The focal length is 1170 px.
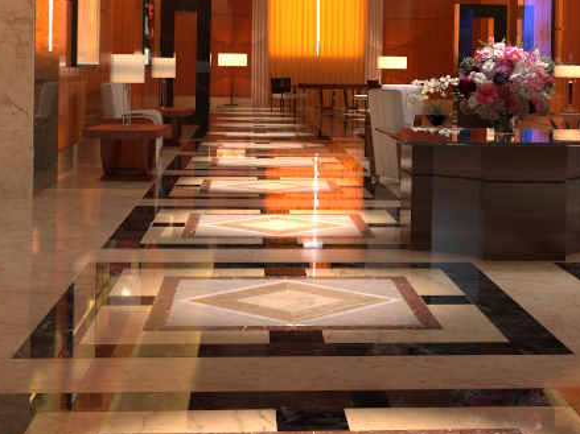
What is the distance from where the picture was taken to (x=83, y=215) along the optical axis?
922 cm

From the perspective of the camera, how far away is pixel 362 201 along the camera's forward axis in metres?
10.4

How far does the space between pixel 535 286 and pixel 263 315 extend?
1.65 metres

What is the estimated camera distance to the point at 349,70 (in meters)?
34.5

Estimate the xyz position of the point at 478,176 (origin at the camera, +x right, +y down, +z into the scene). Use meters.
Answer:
(1.19, -0.25, 7.31)

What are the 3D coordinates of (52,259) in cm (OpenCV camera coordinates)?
(-142, 24, 719)

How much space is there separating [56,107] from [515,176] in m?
5.72

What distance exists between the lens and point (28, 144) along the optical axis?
10367 mm

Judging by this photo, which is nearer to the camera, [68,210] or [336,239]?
[336,239]

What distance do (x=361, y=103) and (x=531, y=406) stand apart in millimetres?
30775

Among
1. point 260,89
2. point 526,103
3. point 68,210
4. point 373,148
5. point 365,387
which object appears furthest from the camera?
point 260,89

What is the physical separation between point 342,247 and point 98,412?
3.79 m

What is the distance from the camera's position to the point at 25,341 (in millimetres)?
5126

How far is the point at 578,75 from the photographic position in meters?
15.6

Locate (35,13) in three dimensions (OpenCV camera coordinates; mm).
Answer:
(-2220, -1774, 10221)

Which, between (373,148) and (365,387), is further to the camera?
(373,148)

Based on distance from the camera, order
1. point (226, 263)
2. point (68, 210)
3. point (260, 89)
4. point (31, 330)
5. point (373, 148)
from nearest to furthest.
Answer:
point (31, 330) → point (226, 263) → point (68, 210) → point (373, 148) → point (260, 89)

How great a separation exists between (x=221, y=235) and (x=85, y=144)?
6540mm

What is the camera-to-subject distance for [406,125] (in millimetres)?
12300

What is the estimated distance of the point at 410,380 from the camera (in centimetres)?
451

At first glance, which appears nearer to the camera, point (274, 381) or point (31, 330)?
point (274, 381)

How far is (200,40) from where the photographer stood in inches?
900

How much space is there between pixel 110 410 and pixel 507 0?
22375mm
